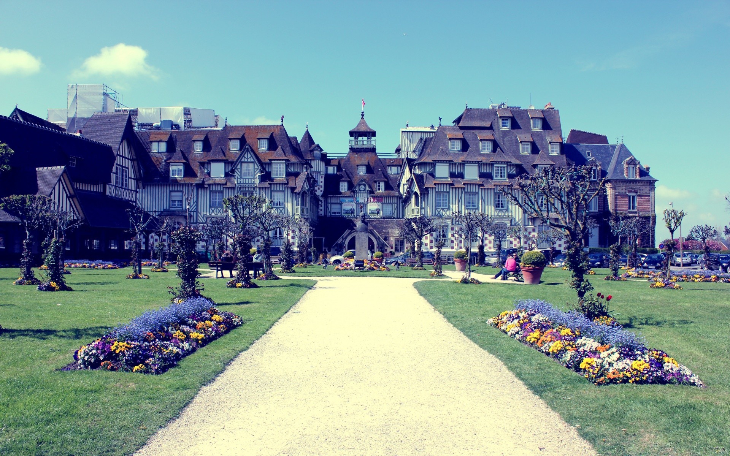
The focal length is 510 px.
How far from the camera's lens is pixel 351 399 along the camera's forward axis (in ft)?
22.4

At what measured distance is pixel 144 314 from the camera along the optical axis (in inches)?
380

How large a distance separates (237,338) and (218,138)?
150ft

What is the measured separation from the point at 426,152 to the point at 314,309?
38.8 meters

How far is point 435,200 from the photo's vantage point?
4938cm

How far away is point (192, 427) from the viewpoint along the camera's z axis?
5707mm

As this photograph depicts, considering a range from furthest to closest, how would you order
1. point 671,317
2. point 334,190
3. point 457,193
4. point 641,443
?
point 334,190
point 457,193
point 671,317
point 641,443

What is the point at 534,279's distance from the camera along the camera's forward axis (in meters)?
23.2

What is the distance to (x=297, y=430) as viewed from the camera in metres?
5.70

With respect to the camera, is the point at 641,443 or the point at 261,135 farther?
the point at 261,135

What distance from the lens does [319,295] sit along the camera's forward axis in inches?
744

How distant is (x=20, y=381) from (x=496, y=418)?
623cm

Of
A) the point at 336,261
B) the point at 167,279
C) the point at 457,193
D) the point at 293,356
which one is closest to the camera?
the point at 293,356

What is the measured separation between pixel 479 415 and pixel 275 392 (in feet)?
9.03

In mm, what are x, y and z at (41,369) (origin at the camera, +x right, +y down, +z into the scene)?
(-4737, 2072, 7500)

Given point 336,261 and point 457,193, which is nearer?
point 336,261

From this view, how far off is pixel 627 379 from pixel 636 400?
3.05 feet

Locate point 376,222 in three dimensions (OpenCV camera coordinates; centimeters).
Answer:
(123, -62, 5422)

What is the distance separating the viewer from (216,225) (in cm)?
4119

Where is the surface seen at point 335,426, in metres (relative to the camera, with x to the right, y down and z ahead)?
(-0.33, 2.26, 5.82)

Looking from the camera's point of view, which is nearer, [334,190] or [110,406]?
[110,406]

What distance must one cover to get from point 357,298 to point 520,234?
34.6m

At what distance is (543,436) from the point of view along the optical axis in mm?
5559
